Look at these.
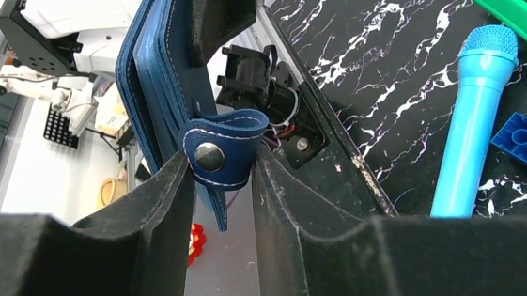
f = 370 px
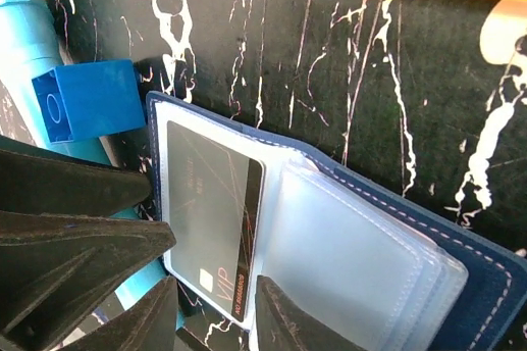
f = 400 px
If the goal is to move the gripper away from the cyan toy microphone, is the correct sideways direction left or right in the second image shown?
Right.

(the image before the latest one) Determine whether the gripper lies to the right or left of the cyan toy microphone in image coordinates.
Left.

